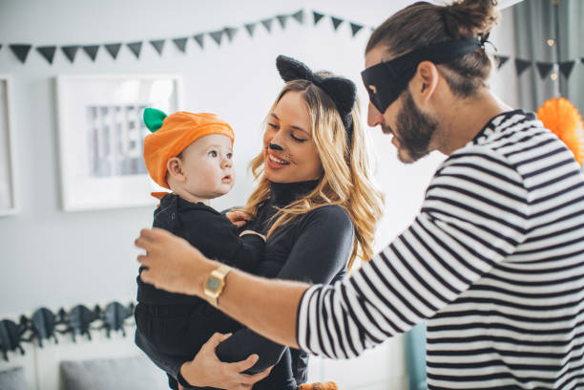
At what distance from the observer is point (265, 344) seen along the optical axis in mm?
1091

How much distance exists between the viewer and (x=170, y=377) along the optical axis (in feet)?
4.56

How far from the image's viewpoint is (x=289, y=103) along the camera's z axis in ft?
4.62

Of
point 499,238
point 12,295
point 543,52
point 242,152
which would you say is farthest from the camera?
point 543,52

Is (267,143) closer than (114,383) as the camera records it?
Yes

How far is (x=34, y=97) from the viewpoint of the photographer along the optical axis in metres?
2.20

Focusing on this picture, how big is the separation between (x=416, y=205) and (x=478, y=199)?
239 centimetres

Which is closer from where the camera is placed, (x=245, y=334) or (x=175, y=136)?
(x=245, y=334)

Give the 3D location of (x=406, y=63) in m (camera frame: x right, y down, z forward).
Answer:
(0.26, -0.29, 1.03)

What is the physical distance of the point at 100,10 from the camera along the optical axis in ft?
7.52

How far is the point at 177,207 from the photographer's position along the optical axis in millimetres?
1306

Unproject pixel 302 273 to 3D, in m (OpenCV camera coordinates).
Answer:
(0.03, 0.18, 1.07)

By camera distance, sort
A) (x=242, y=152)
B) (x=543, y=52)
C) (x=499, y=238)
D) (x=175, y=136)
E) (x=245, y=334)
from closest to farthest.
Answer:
1. (x=499, y=238)
2. (x=245, y=334)
3. (x=175, y=136)
4. (x=242, y=152)
5. (x=543, y=52)

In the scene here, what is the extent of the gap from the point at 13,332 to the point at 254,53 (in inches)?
73.3

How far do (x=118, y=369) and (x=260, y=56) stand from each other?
1.82m

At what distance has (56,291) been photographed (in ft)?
7.46

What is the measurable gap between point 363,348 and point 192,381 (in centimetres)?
53

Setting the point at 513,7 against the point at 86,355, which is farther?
the point at 513,7

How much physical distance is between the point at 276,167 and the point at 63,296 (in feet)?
4.95

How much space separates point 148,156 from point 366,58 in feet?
2.39

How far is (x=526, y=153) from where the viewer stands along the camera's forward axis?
2.76 feet

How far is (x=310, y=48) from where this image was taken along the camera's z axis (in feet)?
9.05

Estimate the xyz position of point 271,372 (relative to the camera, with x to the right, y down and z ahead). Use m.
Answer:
(-0.06, 0.48, 1.26)
